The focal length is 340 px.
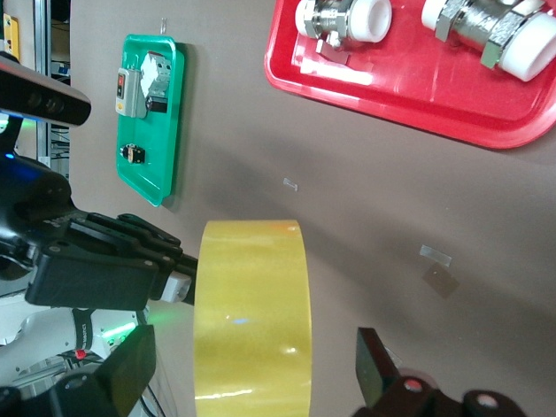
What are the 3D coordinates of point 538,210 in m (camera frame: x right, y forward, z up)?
(0.212, 0.273, -0.001)

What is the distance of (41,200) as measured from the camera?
0.258 meters

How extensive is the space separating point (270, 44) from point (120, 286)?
35.2cm

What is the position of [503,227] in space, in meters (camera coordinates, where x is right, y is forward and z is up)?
(0.196, 0.292, -0.016)

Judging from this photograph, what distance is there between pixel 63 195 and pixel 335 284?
12.17 inches

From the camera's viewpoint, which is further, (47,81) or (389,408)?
(47,81)

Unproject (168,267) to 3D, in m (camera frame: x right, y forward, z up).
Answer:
(-0.079, 0.248, -0.043)

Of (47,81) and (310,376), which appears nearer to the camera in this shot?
(310,376)

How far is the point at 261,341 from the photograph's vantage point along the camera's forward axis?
16.2cm

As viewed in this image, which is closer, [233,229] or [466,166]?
[233,229]

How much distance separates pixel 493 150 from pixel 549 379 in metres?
0.196

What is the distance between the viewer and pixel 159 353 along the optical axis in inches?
33.09

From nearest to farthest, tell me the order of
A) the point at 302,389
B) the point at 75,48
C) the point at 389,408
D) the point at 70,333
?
the point at 389,408 → the point at 302,389 → the point at 70,333 → the point at 75,48

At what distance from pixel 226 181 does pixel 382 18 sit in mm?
345

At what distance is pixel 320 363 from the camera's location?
457mm

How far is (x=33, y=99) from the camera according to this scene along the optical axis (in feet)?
0.815

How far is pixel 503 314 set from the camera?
0.297 m

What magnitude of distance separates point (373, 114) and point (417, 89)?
0.048 meters

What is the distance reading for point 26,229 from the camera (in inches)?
9.18

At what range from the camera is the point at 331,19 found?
0.348 m

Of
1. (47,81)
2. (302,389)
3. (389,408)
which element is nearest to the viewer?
(389,408)

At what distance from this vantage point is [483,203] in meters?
0.302

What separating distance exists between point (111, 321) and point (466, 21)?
0.933 meters
